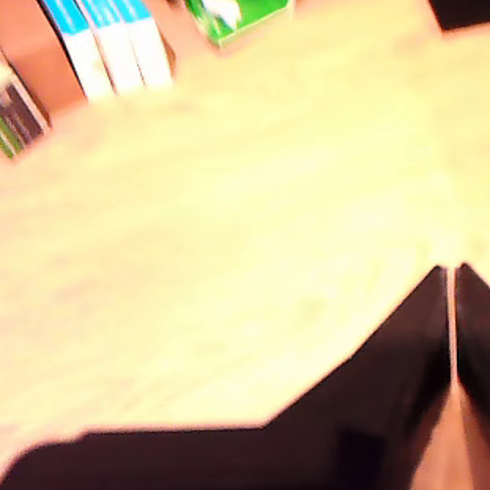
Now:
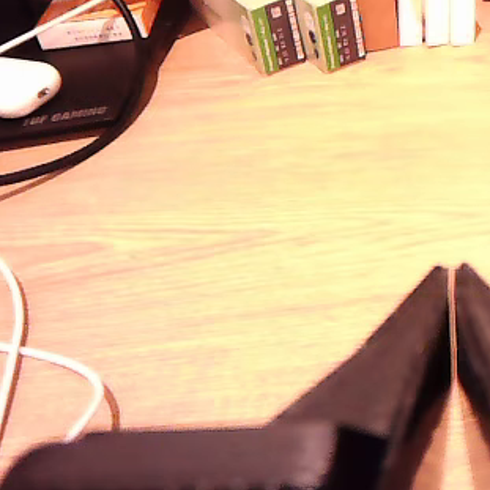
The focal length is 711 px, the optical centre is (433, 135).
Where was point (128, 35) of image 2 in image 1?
out of view
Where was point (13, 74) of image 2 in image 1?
out of view
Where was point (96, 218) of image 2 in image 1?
out of view
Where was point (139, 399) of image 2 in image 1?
out of view
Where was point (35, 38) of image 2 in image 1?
out of view
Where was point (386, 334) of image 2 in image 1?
on the gripper
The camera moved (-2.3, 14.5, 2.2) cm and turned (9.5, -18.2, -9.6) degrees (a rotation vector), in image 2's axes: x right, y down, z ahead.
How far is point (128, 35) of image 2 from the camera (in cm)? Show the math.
Match in image 1: out of view, so can't triangulate
Estimated depth ≈ 50.5 cm
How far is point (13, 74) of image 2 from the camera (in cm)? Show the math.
Match in image 1: out of view, so can't triangulate
Estimated depth ≈ 44.0 cm
